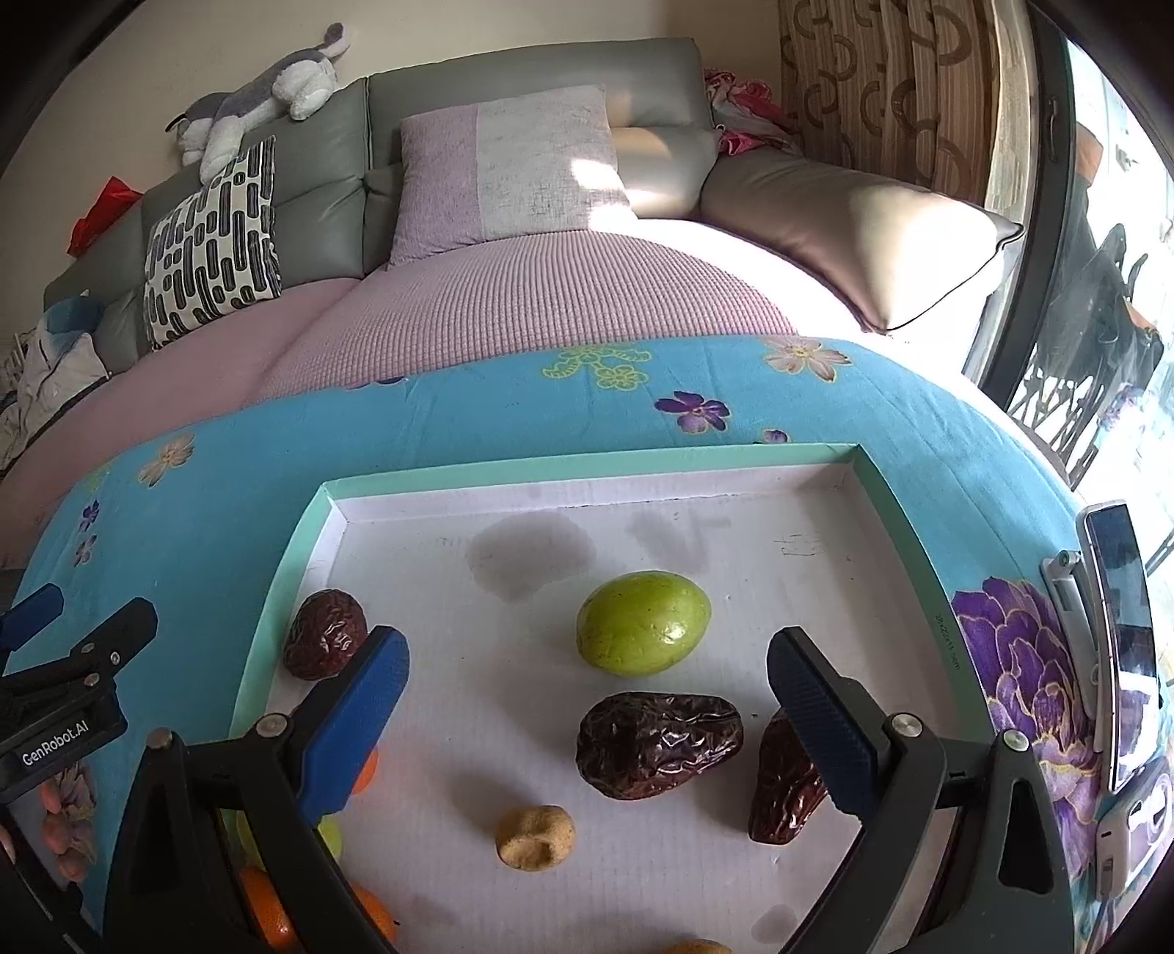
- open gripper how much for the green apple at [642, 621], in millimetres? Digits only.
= 47
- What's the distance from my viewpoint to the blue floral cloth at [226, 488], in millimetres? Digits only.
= 270
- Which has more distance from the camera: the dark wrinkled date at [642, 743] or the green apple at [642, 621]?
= green apple
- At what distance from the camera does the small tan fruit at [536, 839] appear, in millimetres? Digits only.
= 109
